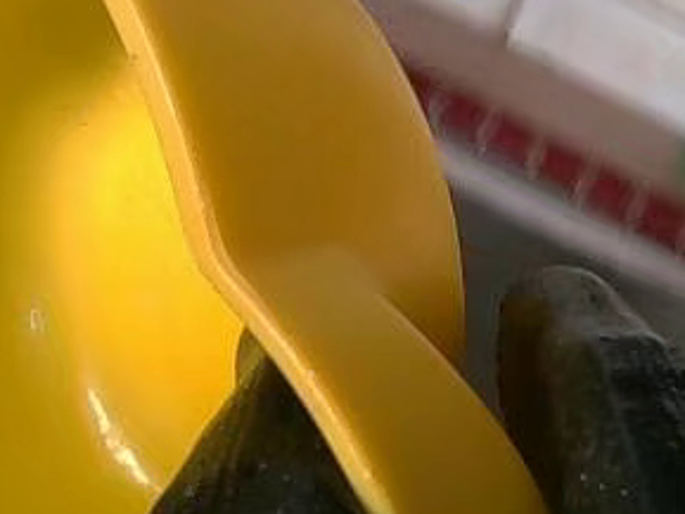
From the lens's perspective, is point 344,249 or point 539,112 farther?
point 539,112

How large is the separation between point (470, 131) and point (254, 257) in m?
0.264

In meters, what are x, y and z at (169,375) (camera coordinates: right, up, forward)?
(-0.029, -0.020, 0.158)

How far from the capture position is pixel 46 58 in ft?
0.494

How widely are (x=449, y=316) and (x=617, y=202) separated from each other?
0.246 m

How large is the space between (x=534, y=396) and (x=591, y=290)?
0.65 inches

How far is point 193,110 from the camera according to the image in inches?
2.61

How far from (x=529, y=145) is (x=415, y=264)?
25.0 cm

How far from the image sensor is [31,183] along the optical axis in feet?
0.535

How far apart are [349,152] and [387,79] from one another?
1.5cm

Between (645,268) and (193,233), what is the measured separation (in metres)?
0.259

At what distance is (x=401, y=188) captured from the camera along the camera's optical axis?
0.088 m

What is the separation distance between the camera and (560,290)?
0.088 meters

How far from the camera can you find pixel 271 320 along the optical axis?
0.205ft

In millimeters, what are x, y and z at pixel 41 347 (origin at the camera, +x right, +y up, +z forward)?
(-53, -16, 166)

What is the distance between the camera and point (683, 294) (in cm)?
29.9

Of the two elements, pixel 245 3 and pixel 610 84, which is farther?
pixel 610 84

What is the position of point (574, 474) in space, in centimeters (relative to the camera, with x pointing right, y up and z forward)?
(1.6, -1.5, 6.4)

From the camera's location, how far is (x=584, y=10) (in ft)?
1.216

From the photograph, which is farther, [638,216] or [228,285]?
[638,216]

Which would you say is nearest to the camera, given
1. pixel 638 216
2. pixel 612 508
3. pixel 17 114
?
pixel 612 508

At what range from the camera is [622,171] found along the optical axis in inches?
13.23

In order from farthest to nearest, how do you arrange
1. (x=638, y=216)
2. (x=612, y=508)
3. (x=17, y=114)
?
(x=638, y=216) → (x=17, y=114) → (x=612, y=508)
